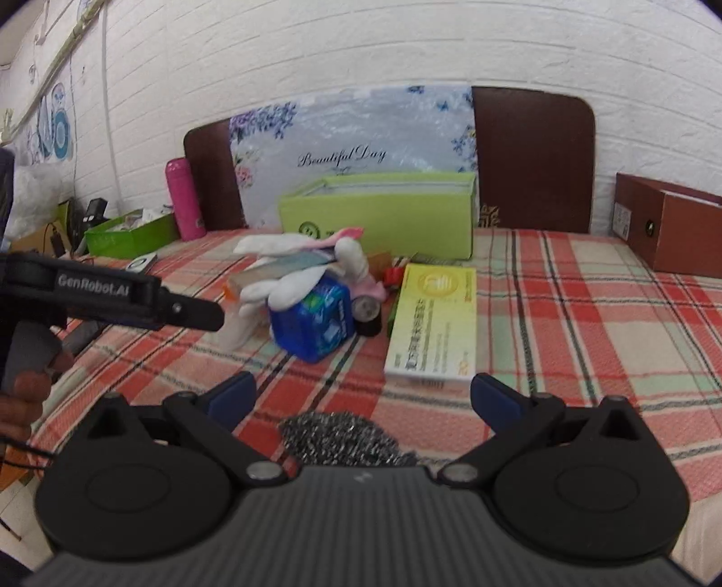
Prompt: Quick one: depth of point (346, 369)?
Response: I'd say 27.1 cm.

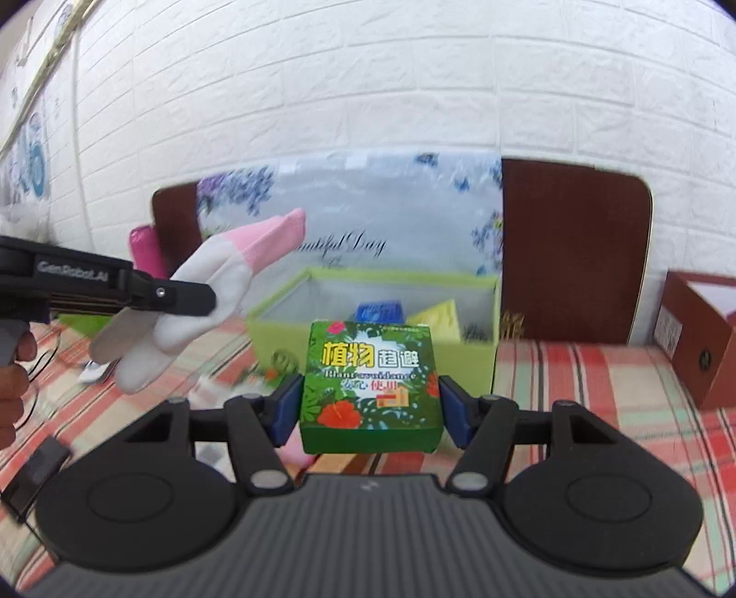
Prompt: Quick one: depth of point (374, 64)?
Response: I'd say 38.4 cm.

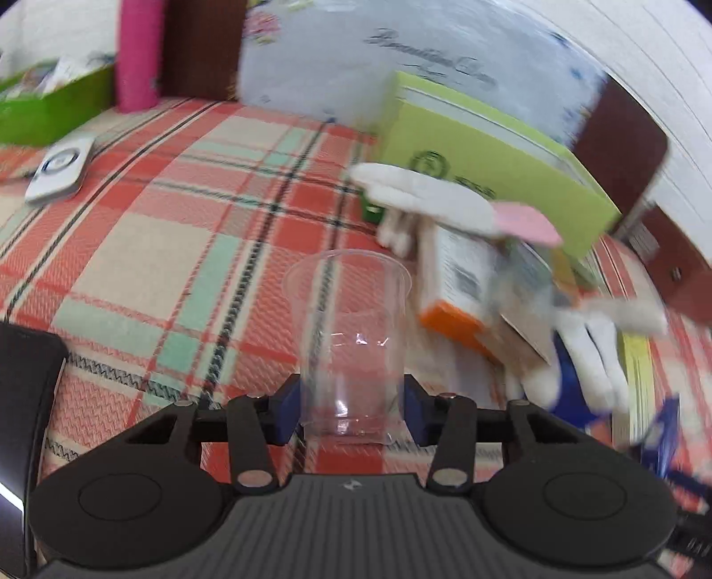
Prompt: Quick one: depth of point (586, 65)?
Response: I'd say 28.2 cm.

